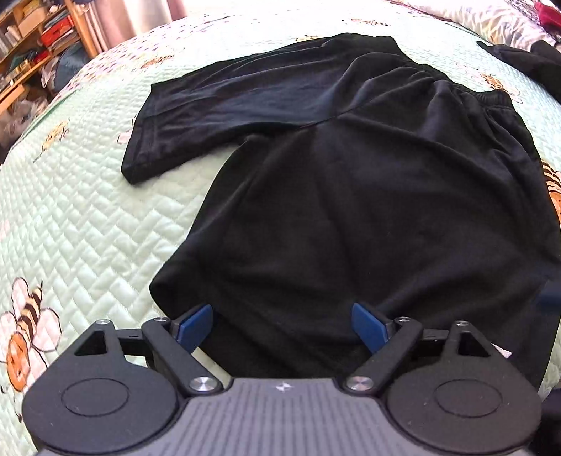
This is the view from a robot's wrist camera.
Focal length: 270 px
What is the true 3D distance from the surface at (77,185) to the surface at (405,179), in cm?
Approximately 36.8 cm.
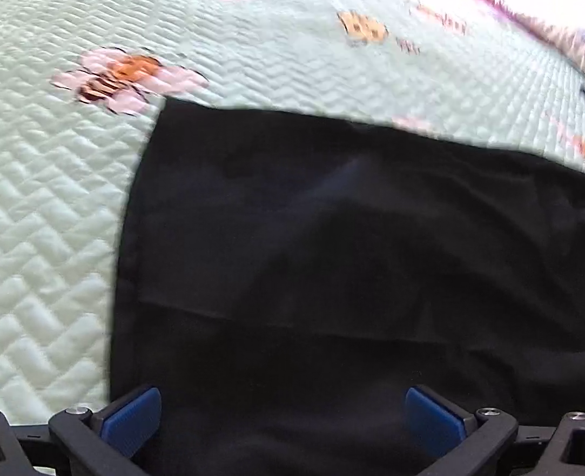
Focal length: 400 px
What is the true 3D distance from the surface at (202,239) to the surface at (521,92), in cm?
Approximately 55.9 cm.
